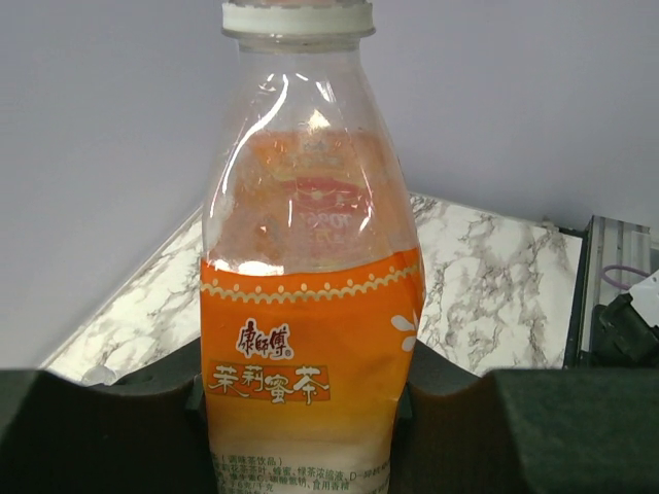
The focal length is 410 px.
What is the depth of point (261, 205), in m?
0.075
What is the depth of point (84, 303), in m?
0.679
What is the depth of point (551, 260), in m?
0.699
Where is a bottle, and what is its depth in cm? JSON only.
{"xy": [312, 267], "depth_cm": 7.2}
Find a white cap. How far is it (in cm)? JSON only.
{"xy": [344, 18], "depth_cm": 7.3}
